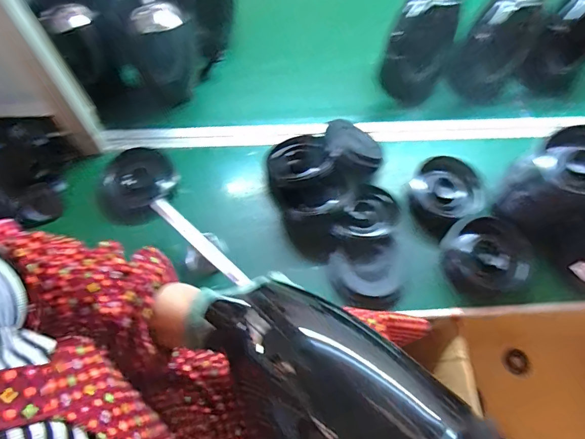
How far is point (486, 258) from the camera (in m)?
0.604
